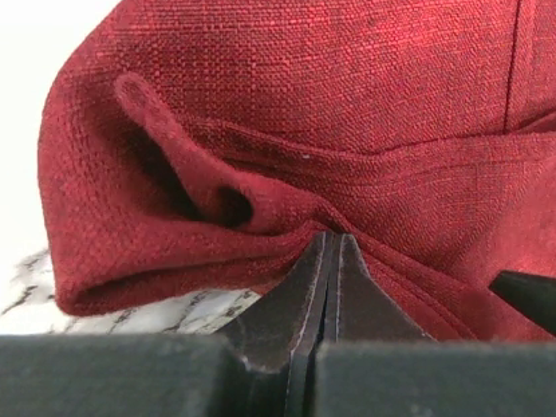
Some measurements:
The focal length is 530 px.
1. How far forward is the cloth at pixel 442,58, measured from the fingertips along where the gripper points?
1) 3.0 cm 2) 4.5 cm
2) 4.5 cm
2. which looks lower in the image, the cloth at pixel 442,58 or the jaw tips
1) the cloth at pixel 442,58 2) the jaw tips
2) the jaw tips
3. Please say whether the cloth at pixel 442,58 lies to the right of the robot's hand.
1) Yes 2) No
1) Yes
